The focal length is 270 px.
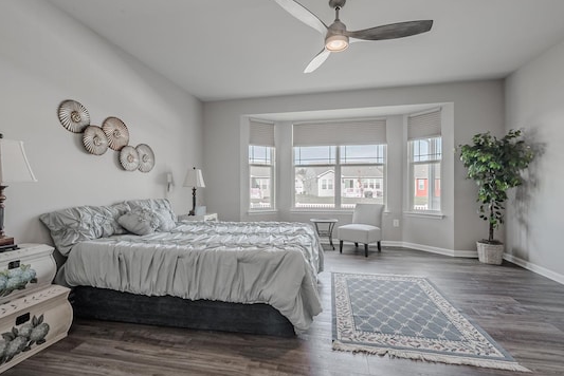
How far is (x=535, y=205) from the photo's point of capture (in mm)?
3860

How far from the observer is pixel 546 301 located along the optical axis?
2.85 m

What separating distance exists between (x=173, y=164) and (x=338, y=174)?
3.23 meters

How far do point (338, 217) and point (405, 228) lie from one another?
1297 mm

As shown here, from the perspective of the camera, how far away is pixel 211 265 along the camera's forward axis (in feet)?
7.21

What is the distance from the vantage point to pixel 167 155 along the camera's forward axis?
4326 mm

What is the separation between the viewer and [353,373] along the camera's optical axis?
175 cm

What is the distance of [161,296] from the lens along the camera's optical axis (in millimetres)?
2271

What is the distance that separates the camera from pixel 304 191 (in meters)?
5.83

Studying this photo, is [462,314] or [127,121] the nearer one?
[462,314]

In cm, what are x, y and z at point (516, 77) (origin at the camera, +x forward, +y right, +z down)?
(416, 353, -167)

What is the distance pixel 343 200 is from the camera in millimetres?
5719

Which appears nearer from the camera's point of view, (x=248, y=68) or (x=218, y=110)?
(x=248, y=68)

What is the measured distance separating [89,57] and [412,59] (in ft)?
13.1

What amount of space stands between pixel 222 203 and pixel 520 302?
4.59 metres

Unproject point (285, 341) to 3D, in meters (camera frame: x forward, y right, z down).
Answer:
(2.10, 0.02, 1.18)

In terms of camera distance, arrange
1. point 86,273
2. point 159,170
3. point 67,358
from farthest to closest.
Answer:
point 159,170 > point 86,273 > point 67,358

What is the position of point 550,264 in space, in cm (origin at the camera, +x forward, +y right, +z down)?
(358, 344, 98)

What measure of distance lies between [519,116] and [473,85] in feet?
2.74

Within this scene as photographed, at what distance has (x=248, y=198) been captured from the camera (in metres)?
5.53

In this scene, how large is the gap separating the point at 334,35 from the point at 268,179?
3.65m

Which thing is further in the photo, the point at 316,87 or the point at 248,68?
the point at 316,87

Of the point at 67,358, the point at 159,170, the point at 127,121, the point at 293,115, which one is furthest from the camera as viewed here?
the point at 293,115
